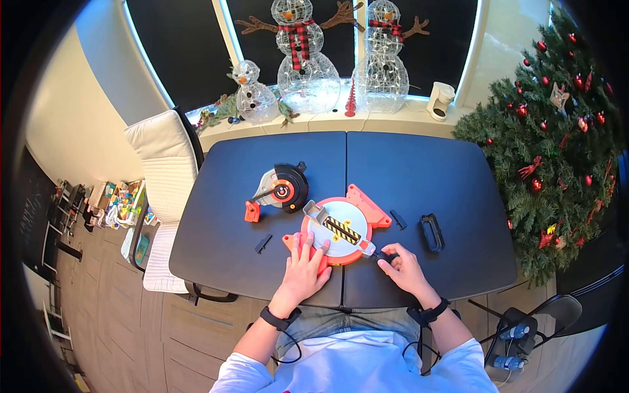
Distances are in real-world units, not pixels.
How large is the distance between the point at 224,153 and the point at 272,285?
1.838ft

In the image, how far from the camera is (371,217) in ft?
1.654

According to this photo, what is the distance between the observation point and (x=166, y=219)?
0.910 meters

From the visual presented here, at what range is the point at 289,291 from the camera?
38.9 cm

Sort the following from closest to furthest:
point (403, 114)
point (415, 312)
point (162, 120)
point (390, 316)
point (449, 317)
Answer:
point (449, 317), point (415, 312), point (390, 316), point (162, 120), point (403, 114)

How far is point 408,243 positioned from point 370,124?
103.4 centimetres

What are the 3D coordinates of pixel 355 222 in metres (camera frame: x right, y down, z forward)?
(0.078, 0.056, 0.499)

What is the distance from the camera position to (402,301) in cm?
43.1

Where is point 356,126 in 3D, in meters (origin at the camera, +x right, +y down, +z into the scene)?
(0.219, -0.507, 1.314)

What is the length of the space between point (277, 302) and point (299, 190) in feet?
0.962

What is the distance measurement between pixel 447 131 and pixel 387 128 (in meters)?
0.423

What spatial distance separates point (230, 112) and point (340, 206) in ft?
4.178

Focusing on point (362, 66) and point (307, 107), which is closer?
point (362, 66)

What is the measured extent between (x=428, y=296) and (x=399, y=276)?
0.083 metres

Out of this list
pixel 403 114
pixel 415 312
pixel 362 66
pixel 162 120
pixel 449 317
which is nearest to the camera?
pixel 449 317

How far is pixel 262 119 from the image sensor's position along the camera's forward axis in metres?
1.259

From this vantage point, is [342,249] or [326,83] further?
[326,83]

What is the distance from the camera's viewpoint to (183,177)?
0.819 m

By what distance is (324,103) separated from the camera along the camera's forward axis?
4.103 ft

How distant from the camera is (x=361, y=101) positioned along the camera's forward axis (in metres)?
1.221

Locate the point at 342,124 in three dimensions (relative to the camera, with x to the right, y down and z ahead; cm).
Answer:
(12.3, -52.4, 131.6)

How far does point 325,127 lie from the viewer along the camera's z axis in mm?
1330
